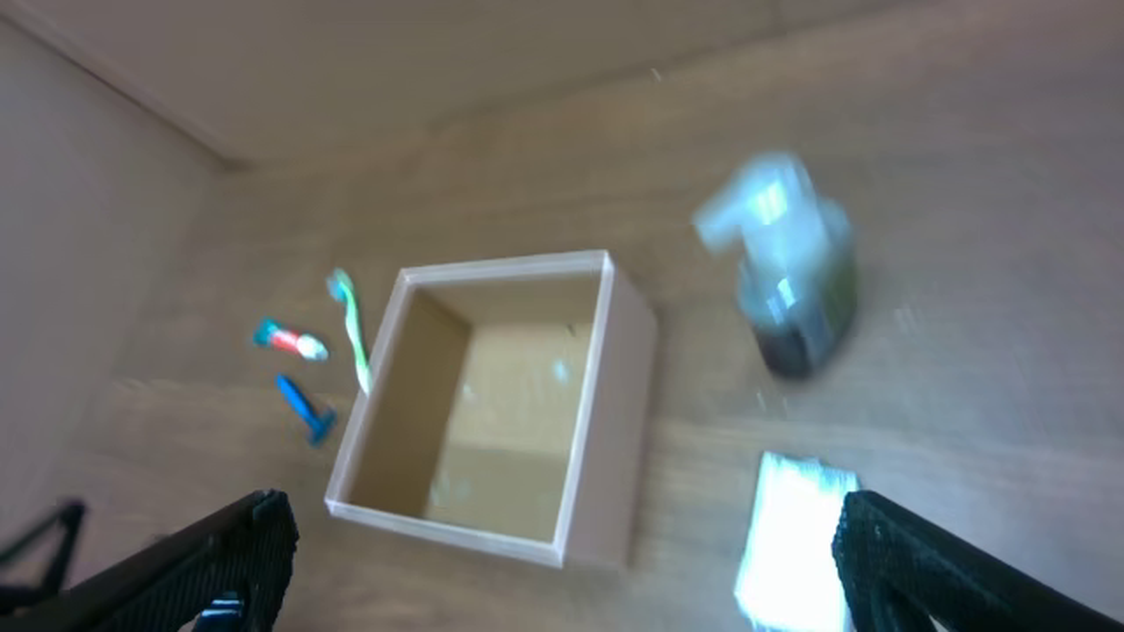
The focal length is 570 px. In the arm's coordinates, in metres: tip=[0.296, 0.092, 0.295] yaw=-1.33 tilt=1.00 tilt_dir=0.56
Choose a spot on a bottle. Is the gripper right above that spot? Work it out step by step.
Bottle: at (798, 278)
Spot straight below the gripper: (783, 594)
Gap right in the image: about 0.044 m
Gap up in the image: about 0.143 m
Image right, in the arm's axes = (cos(yaw), sin(yaw)) = (cos(-1.33), sin(-1.33)) = (0.238, -0.971)
Image up, in the arm's axes = (-sin(yaw), cos(yaw)) = (0.971, 0.238)
Move = gap right * image right + gap up * image up = 0.044 * (0.238, -0.971) + 0.143 * (0.971, 0.238) = (0.149, -0.009) m
Goal = tip + move = (0.296, 0.092) + (0.149, -0.009) = (0.445, 0.083) m
Length of the move = sqrt(0.149^2 + (-0.009)^2) = 0.149 m
Lined up (within 0.02 m)? 0.149 >= 0.02, so no
